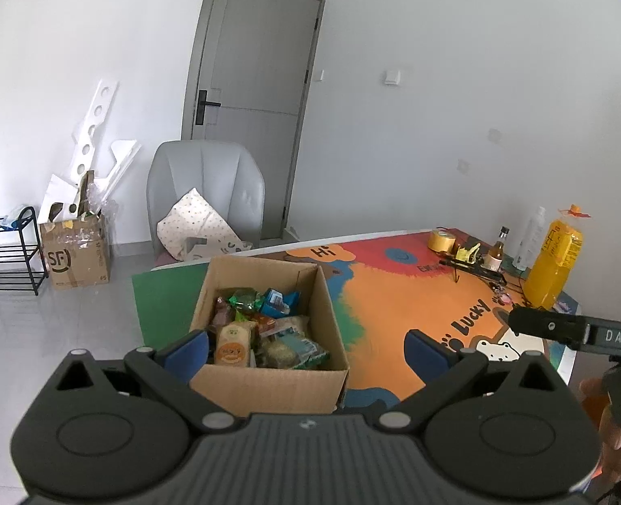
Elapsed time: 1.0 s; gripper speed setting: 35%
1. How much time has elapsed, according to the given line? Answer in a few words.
1.0 s
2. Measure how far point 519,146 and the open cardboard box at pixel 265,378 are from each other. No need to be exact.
121cm
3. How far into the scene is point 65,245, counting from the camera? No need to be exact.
126cm
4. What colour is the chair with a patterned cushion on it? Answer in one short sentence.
The chair is grey.
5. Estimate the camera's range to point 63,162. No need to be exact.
130cm
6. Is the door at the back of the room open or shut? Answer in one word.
Shut
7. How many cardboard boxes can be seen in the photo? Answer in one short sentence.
There are two cardboard boxes.
